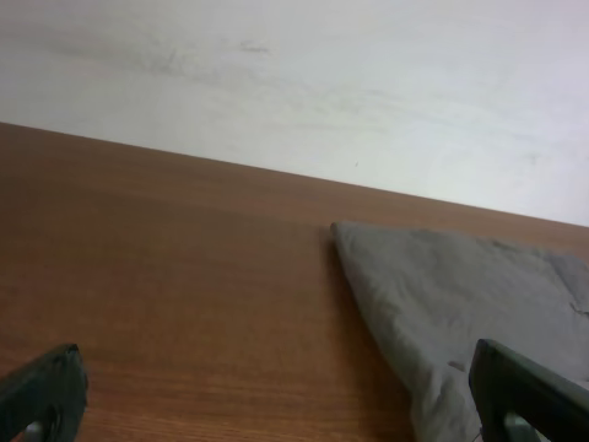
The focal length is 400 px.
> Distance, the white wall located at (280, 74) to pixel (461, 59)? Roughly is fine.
10in.
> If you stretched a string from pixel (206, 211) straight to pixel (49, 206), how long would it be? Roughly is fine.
7in.
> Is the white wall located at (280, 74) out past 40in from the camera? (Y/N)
N.
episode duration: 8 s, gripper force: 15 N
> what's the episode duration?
8 s
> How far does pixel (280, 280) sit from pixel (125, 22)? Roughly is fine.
16in.
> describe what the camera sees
A grey cloth lies on a brown wood surface with a whitish wall behind it, and dark gripper fingers show at the lower corners.
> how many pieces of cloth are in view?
just one
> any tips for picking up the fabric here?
Pinch a raised fold or edge and lift slowly, since it's soft and will drape.
